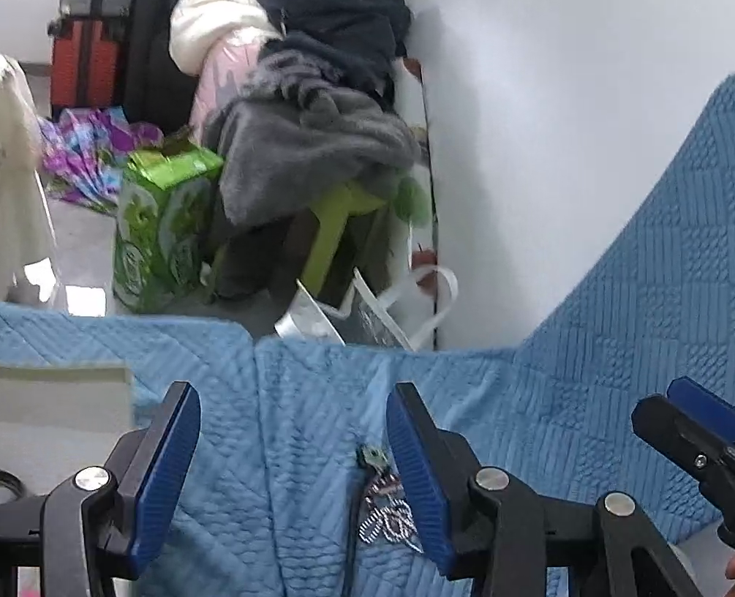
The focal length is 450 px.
the spot at pixel <44, 462> or the spot at pixel <488, 482> nearer to camera
The spot at pixel <488, 482>

distance from camera to the spot at pixel <123, 60>?
~120.3 cm

Tell me the distance from the camera to the spot at pixel <464, 219>.
~87.0 cm

Measured from the camera, is the spot at pixel <116, 9> farther than the spot at pixel <21, 551>?
Yes

